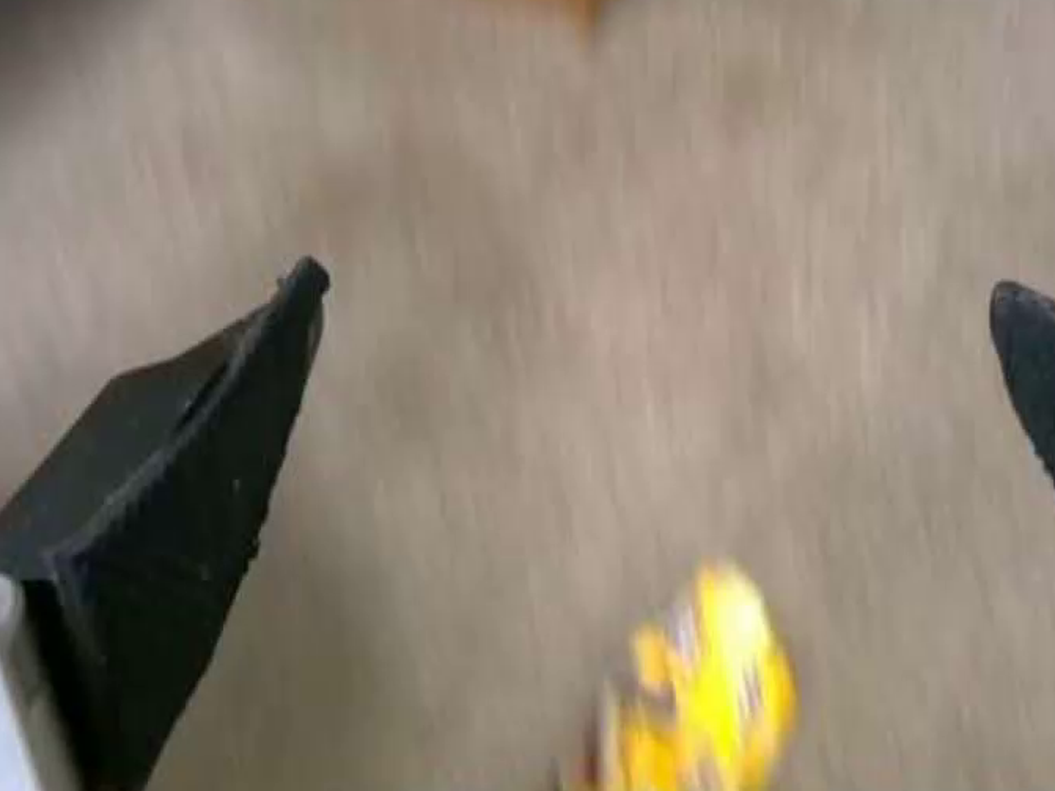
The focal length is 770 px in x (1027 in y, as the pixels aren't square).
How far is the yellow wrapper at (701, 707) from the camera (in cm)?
31.2
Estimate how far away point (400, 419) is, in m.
0.395
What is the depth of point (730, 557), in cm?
36.5
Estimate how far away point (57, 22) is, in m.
0.544
